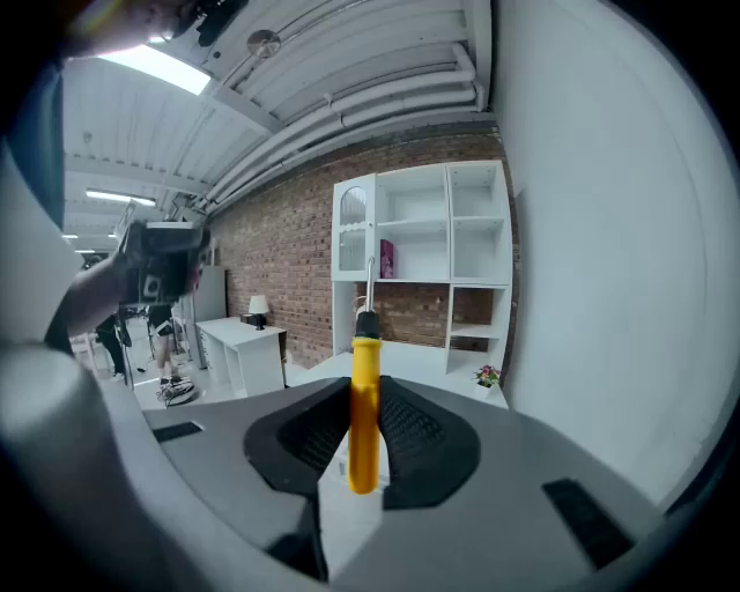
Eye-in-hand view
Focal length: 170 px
[INFO] camera-to-point (224, 204) distance: 2.24 m.
[INFO] point (285, 379)/point (235, 204) closer to camera: Point (285, 379).
[INFO] farther item, point (429, 143) vs point (244, 325): Point (244, 325).
